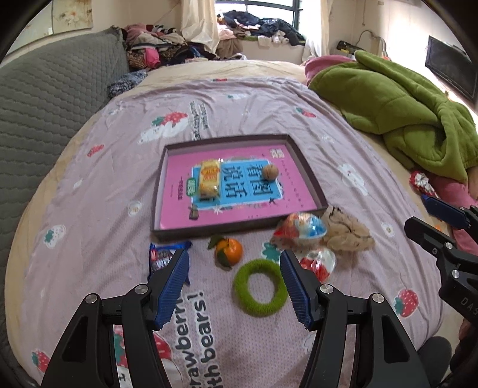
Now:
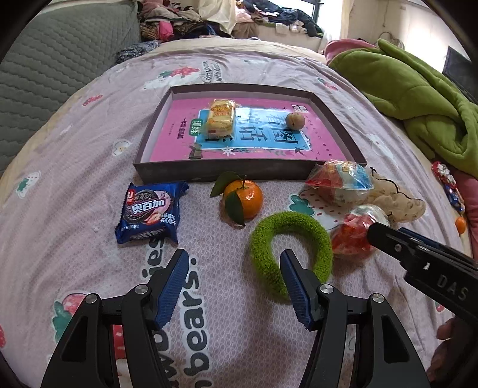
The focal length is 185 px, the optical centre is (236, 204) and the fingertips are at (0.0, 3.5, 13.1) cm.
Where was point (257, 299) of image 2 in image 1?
[240, 315]
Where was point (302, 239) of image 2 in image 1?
[270, 275]
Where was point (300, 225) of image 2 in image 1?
[266, 268]
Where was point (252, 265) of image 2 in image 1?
[237, 294]
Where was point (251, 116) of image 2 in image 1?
[234, 170]
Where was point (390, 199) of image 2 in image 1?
[339, 240]
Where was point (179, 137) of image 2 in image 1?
[179, 198]
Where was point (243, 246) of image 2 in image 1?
[231, 283]
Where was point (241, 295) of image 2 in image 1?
[232, 313]
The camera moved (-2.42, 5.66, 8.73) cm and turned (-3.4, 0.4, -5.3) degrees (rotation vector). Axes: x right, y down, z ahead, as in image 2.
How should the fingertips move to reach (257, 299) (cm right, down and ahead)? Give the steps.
Same point in image 1: (240, 315)
Lens distortion: too large to triangulate
Depth ≈ 13.2 cm
Right of the camera ≈ 1.7 cm
Down from the camera ≈ 7.5 cm
Offset = (right, down, depth) - fingertips = (1.7, 7.5, 13.2) - (0.0, 3.5, 13.1) = (1.7, 4.0, 0.1) cm
Is that point where the fingertips would close? no
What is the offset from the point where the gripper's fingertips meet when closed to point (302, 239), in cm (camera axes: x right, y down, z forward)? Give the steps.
Same point in image 1: (270, 275)
Lens distortion: small
With the camera's turn undone = (270, 275) rotated by (3.4, -0.4, 5.3) degrees = (262, 265)
Disparity in x = 262 - 302 = -40 px
Pixels from centre = 262 - 236 = 26 px
Depth = (focal length × move right - pixels from centre × move ahead) / disparity = (185 × (-2.42) - 26 × 8.73) / (-40) = (-447.7 - 226.98) / (-40) = -674.68 / (-40) = 16.9 cm
Right of the camera ≈ 6.4 cm
Down from the camera ≈ 3.3 cm
Offset = (right, down, depth) - fingertips = (6.4, 3.3, 16.9) - (0.0, 3.5, 13.1) = (6.4, -0.2, 3.8) cm
Is that point where the fingertips would close? no
